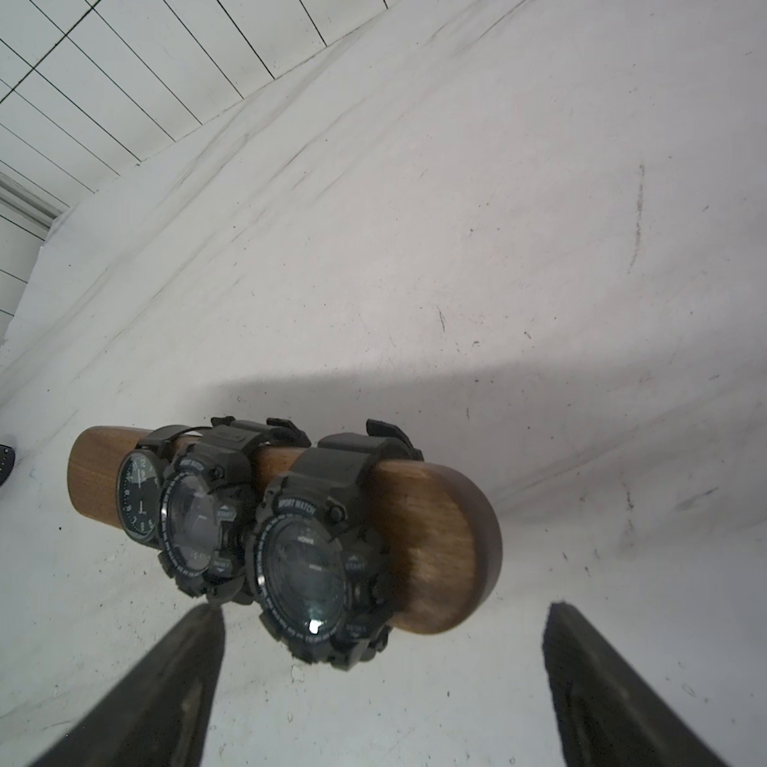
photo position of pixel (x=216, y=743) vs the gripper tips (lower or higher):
Lower.
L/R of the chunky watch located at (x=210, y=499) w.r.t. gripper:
Left.
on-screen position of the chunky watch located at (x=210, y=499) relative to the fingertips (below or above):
Above.
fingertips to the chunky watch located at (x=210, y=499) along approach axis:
57 mm.
